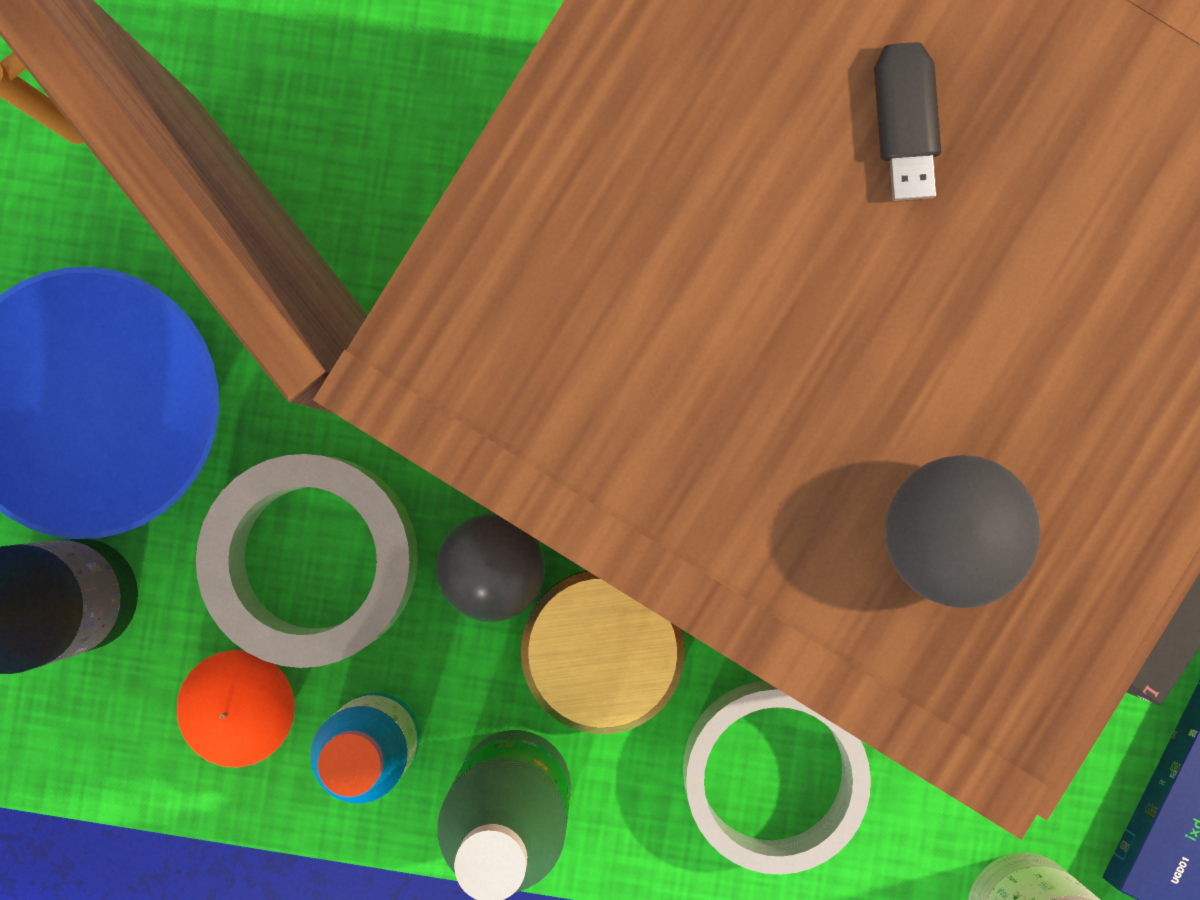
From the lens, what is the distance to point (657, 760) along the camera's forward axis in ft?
3.60

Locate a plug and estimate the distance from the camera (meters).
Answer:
(908, 118), 0.589 meters

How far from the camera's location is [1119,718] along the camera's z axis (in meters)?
1.09

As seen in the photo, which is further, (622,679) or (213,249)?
(622,679)

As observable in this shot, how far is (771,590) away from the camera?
59.7 cm

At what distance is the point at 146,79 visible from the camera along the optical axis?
820mm

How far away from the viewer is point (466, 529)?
105.3cm

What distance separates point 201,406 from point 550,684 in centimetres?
23.4

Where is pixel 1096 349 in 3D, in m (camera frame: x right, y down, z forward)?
(0.144, -0.029, 0.598)

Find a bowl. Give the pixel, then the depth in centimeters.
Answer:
(99, 402), 109.6 centimeters

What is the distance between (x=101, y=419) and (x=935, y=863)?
50.4 centimetres

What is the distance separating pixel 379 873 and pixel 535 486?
47.50 inches

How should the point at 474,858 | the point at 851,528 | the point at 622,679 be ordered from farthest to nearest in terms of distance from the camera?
the point at 622,679
the point at 474,858
the point at 851,528

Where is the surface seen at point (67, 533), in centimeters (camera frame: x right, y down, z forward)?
(-27.4, 4.3, 105.8)

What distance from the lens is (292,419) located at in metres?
1.10

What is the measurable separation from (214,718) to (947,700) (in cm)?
53.9

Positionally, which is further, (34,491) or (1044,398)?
(34,491)

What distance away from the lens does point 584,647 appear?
1.06 meters

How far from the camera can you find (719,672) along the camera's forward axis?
3.598 feet
